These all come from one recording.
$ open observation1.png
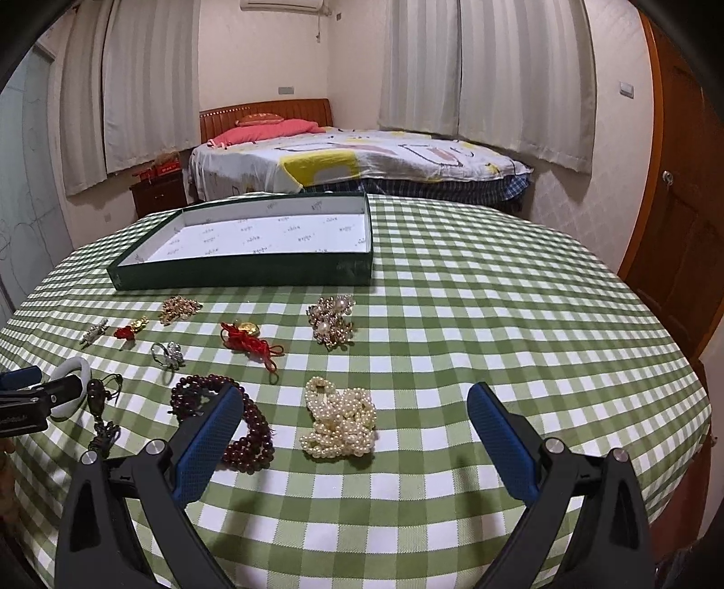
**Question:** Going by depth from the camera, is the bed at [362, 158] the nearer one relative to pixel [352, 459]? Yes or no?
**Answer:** No.

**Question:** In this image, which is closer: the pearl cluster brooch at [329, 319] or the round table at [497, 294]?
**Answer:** The pearl cluster brooch is nearer the lens.

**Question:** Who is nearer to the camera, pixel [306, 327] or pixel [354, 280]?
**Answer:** Pixel [306, 327] is nearer.

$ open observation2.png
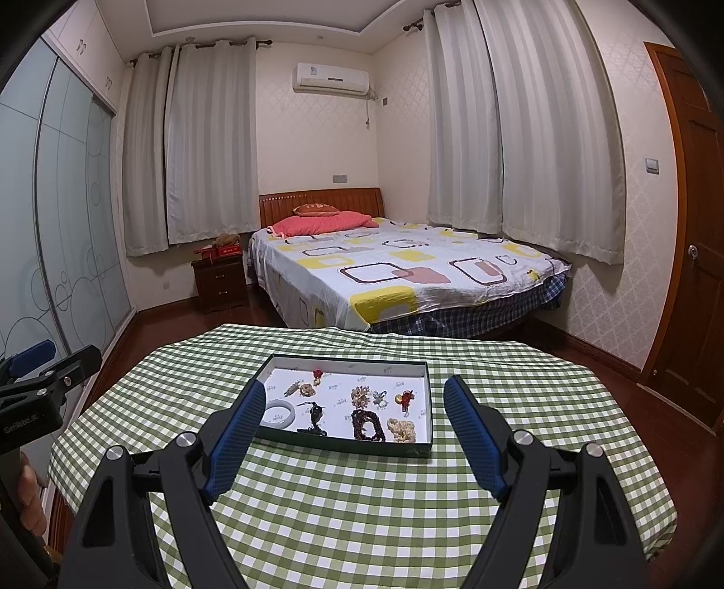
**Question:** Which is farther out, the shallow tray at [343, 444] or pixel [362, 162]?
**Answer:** pixel [362, 162]

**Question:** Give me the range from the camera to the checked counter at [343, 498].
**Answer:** Roughly 301mm from the viewpoint.

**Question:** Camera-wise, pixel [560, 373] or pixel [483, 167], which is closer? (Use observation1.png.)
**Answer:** Pretty sure it's pixel [560, 373].

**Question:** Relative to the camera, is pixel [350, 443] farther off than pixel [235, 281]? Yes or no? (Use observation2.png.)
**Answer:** No.

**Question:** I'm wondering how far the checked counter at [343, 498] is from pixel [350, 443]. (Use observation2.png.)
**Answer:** Roughly 83mm.

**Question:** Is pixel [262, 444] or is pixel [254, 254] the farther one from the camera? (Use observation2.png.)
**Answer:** The farther one is pixel [254, 254].

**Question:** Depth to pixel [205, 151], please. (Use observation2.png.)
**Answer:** About 1950mm.

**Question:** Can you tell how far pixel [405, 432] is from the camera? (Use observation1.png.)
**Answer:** It's roughly 144mm from the lens.

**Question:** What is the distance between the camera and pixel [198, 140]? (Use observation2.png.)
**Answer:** Roughly 1874mm.

